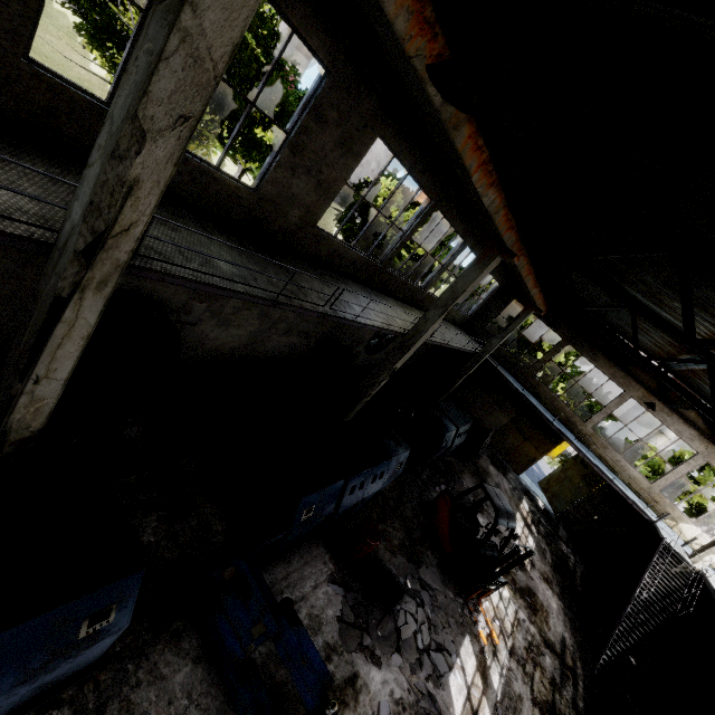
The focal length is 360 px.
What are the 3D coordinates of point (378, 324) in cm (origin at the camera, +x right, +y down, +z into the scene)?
(58, -92, 996)

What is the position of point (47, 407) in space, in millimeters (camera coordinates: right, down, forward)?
(-3909, 627, 4508)

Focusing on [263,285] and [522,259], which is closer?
[263,285]

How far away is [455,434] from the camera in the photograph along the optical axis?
1527 centimetres

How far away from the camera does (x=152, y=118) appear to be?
9.91 ft

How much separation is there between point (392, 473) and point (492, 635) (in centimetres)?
511

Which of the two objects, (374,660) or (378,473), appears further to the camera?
(378,473)

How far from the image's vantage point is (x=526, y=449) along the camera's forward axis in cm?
2177

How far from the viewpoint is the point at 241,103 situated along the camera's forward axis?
13719 millimetres

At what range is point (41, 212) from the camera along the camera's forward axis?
12.9ft

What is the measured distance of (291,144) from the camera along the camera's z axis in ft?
23.6

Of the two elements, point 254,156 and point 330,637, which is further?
point 254,156

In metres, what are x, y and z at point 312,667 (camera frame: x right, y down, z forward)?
(-0.59, 4.05, 4.67)

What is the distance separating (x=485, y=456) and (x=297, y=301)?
685 inches

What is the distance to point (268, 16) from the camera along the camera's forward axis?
14102 mm

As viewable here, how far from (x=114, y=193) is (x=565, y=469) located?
84.5ft

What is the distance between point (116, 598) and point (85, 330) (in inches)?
119

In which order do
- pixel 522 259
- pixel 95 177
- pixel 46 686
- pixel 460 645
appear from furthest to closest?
pixel 522 259 > pixel 460 645 > pixel 46 686 > pixel 95 177

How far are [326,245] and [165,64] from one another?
7221 mm

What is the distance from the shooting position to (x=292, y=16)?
5.64 metres

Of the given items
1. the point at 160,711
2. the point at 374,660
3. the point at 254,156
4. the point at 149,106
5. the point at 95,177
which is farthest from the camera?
the point at 254,156

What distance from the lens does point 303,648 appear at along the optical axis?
480 cm

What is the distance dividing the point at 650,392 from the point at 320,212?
19.2 meters
